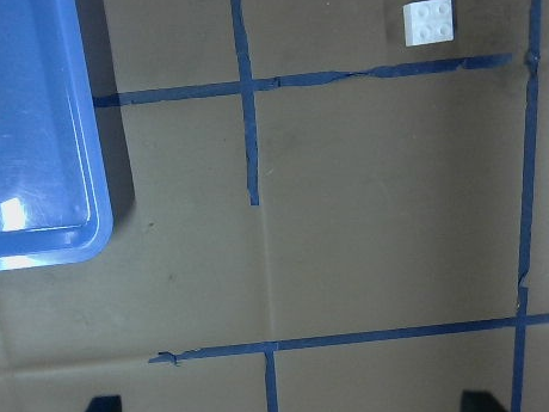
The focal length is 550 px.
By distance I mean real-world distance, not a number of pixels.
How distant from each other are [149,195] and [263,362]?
19.2 centimetres

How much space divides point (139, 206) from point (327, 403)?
265 millimetres

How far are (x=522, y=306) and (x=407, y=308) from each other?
0.109 metres

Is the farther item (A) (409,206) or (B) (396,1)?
(A) (409,206)

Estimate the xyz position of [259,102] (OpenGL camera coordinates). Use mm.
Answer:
(-12, 86, -458)

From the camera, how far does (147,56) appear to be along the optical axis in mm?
441

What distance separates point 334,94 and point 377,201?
0.332 feet

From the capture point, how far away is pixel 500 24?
0.456 metres

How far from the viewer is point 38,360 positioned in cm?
50.6

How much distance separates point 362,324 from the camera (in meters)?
0.521

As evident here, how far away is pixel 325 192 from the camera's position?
1.587 feet

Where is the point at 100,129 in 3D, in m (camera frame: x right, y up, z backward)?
(-0.145, 0.064, -0.453)

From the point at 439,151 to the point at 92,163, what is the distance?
0.291m

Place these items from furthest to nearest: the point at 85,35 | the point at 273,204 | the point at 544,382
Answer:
the point at 544,382 → the point at 273,204 → the point at 85,35

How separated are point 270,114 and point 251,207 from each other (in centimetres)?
8.2

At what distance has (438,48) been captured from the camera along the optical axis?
0.458m

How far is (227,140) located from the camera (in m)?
0.465

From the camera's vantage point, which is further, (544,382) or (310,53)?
(544,382)

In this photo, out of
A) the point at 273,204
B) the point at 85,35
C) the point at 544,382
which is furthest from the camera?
the point at 544,382

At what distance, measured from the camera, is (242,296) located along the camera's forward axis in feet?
1.656

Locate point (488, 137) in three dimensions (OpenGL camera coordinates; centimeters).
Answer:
(18.4, 5.9, -48.2)

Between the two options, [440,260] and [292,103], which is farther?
[440,260]

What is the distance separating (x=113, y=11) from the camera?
42.9 centimetres
